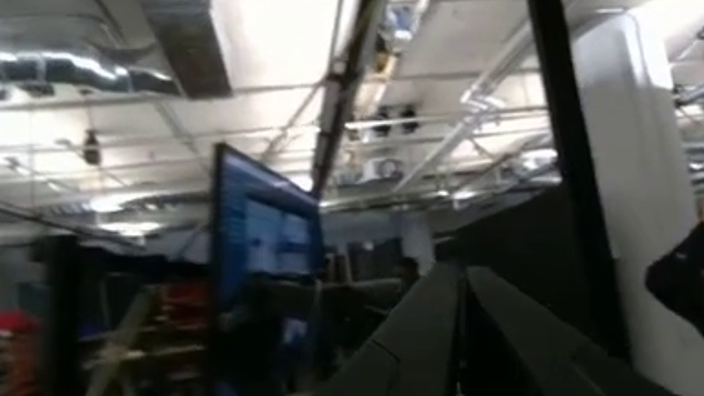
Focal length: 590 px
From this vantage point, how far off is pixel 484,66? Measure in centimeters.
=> 429.6 cm
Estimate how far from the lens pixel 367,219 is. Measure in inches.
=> 203.3 in
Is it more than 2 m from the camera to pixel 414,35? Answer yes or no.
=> Yes
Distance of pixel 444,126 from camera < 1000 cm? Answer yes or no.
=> Yes
